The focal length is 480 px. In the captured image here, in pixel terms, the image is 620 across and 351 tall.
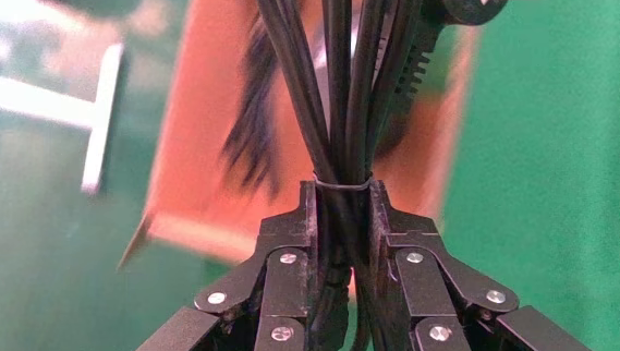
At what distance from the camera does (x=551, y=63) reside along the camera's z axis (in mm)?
255

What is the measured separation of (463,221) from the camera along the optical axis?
10.50 inches

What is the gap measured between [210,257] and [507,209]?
0.21 metres

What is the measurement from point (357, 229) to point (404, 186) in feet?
0.46

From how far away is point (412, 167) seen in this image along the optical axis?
28.4 cm

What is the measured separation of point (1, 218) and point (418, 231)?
503mm

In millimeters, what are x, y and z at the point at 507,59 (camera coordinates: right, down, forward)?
(111, -65, 267)

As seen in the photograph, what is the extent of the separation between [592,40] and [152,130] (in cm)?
32.2

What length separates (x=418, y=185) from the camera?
28.1 cm

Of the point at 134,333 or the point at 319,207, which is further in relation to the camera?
the point at 134,333

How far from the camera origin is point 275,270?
0.11 meters

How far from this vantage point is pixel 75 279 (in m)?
0.42

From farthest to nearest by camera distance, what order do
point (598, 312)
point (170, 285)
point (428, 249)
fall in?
point (170, 285)
point (598, 312)
point (428, 249)

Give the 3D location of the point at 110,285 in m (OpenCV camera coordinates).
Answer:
(-0.169, 0.093, 0.400)

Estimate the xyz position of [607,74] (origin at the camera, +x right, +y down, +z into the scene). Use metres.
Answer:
(0.153, -0.052, 0.242)

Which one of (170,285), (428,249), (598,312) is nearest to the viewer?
(428,249)

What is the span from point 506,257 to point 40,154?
17.13 inches

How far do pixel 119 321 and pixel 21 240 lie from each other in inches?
6.38

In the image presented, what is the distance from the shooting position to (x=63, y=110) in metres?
0.46

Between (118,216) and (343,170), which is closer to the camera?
(343,170)

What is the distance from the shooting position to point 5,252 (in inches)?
18.92

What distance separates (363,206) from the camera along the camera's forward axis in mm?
150

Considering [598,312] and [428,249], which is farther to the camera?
[598,312]
